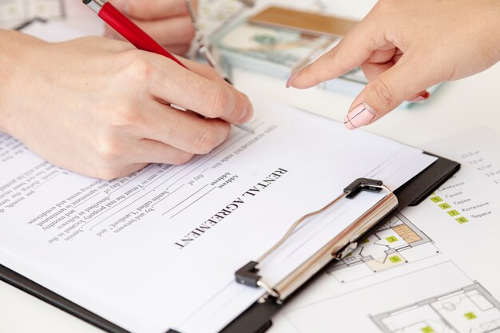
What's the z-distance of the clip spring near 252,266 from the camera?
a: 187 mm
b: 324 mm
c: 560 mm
c
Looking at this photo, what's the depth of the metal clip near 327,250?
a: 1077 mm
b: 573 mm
b
